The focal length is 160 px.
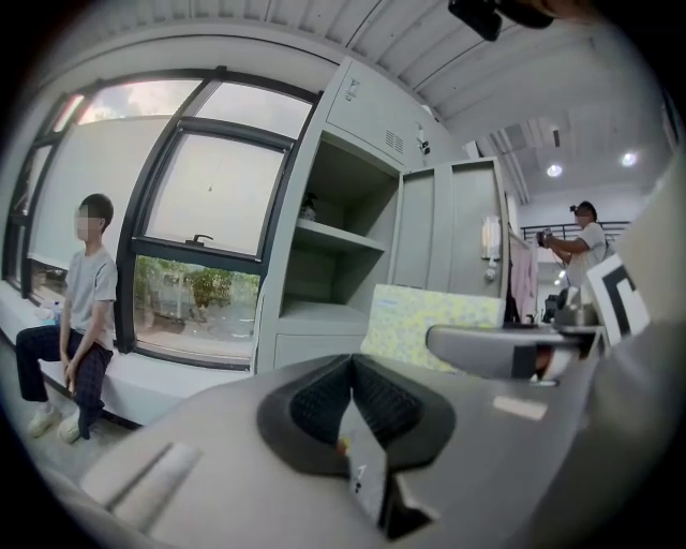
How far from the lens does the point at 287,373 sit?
0.075m

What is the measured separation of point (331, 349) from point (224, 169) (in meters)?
1.129

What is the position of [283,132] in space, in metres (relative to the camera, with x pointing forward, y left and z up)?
(0.857, 0.421, 0.970)

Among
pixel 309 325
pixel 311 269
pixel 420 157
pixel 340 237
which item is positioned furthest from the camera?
pixel 311 269

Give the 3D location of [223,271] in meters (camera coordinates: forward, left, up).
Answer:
(0.820, 0.712, 0.014)

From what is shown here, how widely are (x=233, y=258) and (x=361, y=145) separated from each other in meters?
0.836

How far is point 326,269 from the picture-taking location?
0.719 meters

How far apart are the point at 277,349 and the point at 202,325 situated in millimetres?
908

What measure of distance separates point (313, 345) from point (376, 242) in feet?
0.985

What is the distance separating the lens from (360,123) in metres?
0.333

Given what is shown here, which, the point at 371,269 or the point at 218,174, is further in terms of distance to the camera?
the point at 218,174

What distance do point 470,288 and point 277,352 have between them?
0.389 m

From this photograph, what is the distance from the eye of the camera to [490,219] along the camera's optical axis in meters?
0.255

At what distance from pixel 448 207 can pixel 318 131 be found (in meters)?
0.333

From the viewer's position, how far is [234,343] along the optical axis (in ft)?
2.851

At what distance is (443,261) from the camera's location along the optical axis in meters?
0.307

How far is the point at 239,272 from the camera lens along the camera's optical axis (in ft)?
2.812

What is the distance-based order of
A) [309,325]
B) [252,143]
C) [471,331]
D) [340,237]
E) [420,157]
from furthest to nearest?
[252,143] → [420,157] → [340,237] → [309,325] → [471,331]

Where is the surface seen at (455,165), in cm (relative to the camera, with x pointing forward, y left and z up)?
(30.2, -26.3, 26.1)

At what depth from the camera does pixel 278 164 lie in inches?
34.85

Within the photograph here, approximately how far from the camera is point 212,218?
2.432 feet

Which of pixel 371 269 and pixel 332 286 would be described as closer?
pixel 371 269

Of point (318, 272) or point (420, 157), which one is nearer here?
point (420, 157)
